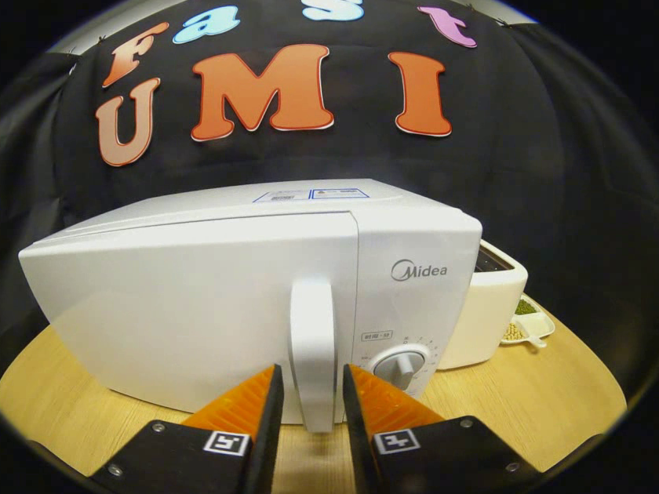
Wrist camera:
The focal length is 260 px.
Q1. Say which is more distant from the camera: point (160, 132) or the white microwave at pixel (177, 308).
A1. point (160, 132)

Q2. Which object has the greater depth, the round dial at pixel (400, 365) or point (154, 248)?
A2. the round dial at pixel (400, 365)

Q3. Estimate the camera's range to point (360, 312). A rough figure will do.
A3. 0.14 m

Q4. Estimate how far from the lens point (359, 390) is. A rough figure will do.
A4. 0.10 m

Q5. Determine whether point (452, 270) is positioned farther from the camera than point (172, 133).
A5. no

Q6. Could you work out the distance between the round dial at pixel (400, 365) and the white microwave at pixel (177, 308)? A rough figure will do.
A6. 0.15 m

Q7. Tell me the distance from the camera to point (481, 136). A rough figure will do.
A7. 0.55 m

